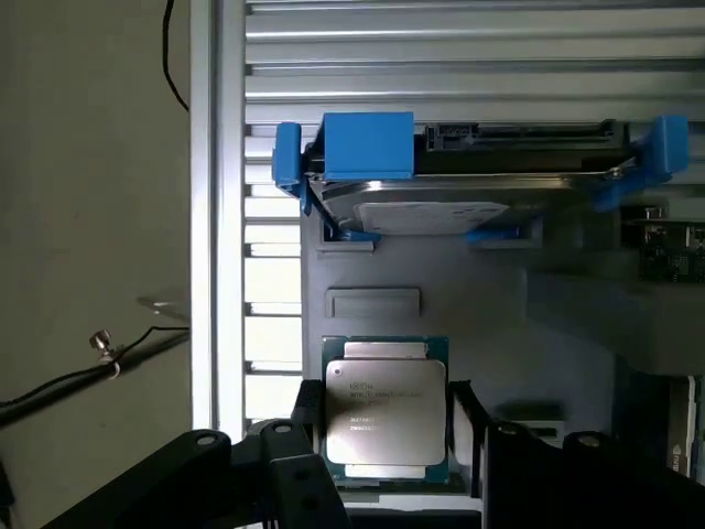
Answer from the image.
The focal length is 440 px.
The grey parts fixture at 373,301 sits 26.5cm from the camera.
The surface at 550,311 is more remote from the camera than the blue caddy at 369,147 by 11.0cm.
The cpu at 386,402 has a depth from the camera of 14.2cm.
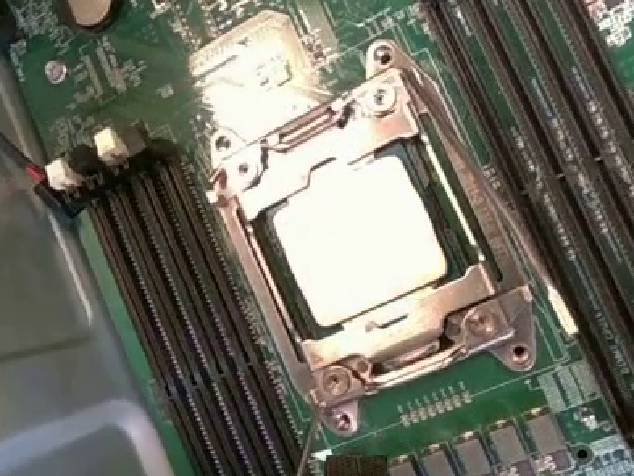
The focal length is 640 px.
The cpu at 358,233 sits 18.4cm from the camera.
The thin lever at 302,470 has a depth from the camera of 19.4cm.
